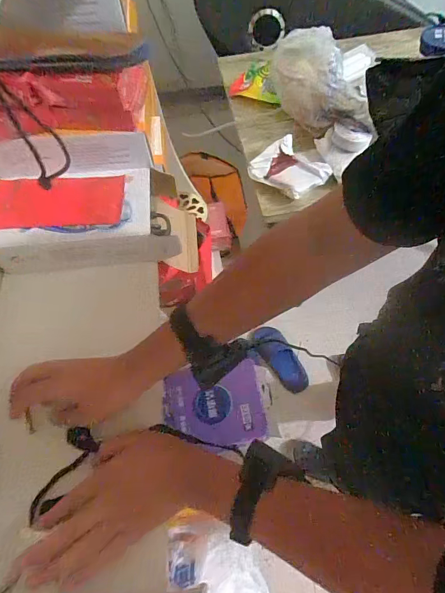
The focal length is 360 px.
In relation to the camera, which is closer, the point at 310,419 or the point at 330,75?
the point at 330,75

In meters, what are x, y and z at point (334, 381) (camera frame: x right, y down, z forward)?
(0.429, 0.318, 1.317)

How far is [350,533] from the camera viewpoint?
1.061ft

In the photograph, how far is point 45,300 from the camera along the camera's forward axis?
53.7cm

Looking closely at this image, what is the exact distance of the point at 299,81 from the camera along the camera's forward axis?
0.771 metres

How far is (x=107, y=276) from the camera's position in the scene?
56.1 cm

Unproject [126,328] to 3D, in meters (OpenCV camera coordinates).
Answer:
(-0.140, 0.048, 0.552)

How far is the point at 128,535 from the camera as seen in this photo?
1.200ft

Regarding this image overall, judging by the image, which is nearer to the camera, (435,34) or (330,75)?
(330,75)

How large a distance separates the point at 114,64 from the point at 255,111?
0.634 m

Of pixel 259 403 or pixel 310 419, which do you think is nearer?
pixel 259 403

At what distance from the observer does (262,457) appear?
0.404 m

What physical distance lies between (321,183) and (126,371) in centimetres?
63.3

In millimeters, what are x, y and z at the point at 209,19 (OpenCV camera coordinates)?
(-37, -934, 1209)

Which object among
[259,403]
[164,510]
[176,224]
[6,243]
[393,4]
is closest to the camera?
[164,510]

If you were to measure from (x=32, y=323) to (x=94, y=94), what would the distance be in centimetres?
31.6

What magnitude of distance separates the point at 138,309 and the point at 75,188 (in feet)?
0.663

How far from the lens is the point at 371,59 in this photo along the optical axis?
0.996 meters

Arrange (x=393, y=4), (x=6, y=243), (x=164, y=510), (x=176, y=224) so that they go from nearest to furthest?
1. (x=164, y=510)
2. (x=6, y=243)
3. (x=176, y=224)
4. (x=393, y=4)

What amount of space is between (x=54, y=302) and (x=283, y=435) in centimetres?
98.0

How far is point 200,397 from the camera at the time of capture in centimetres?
70.0

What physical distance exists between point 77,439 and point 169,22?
6.054ft

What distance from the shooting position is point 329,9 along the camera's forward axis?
4.050 feet
